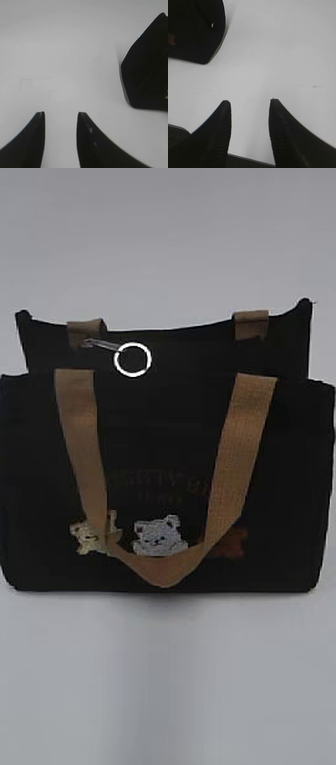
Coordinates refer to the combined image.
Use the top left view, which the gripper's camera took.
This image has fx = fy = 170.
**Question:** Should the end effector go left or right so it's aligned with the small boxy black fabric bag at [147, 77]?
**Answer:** right

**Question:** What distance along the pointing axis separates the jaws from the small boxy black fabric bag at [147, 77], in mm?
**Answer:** 236 millimeters

